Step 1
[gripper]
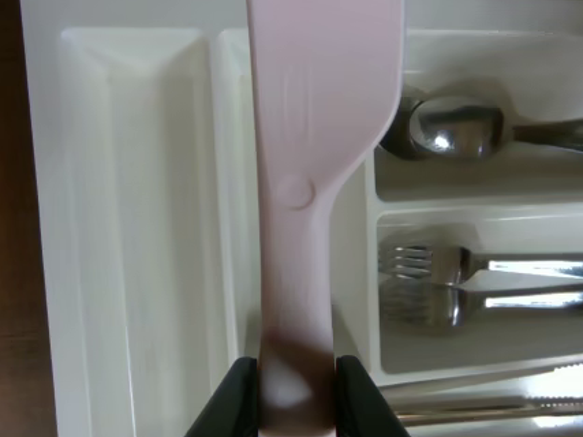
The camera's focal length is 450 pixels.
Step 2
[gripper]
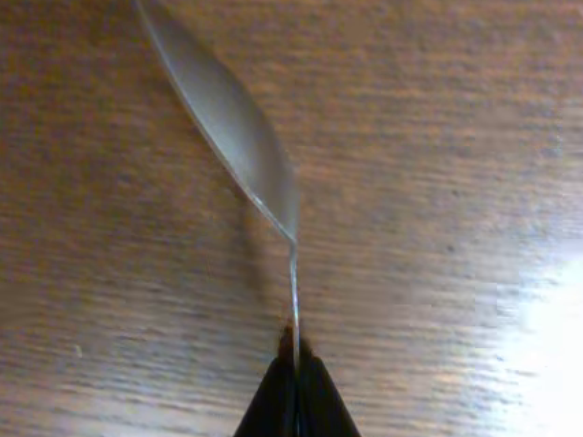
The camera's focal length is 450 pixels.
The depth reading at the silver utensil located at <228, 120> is 7.9 cm.
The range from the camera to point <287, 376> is 8.2 cm.
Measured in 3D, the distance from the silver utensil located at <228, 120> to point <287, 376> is 4.8 cm.
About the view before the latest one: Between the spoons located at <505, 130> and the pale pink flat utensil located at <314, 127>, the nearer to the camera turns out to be the pale pink flat utensil.
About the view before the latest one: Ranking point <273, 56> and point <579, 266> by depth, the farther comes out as point <579, 266>.
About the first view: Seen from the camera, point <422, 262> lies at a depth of 29.6 cm.
